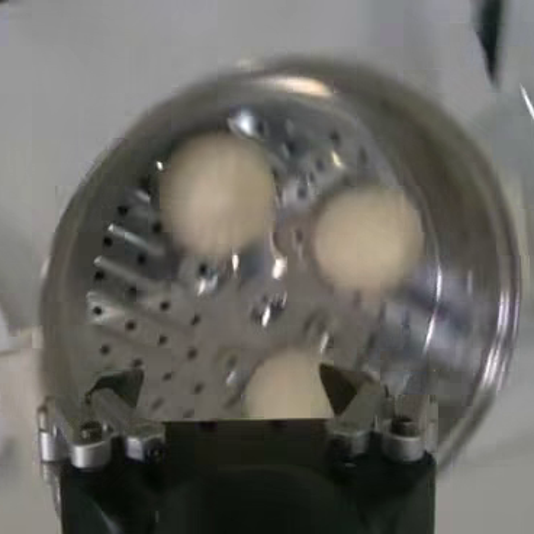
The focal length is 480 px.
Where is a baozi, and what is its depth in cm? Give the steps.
Location: (218, 193)
Edges: (216, 132), (216, 257)
Size in the image = 257 - 132 = 125 px
True size ≈ 7.7 cm
Distance from the camera = focal length × true size / size in the image = 480 × 7.7 / 125 = 29.6 cm
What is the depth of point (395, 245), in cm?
32.4
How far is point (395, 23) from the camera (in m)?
0.473
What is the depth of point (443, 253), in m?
0.350
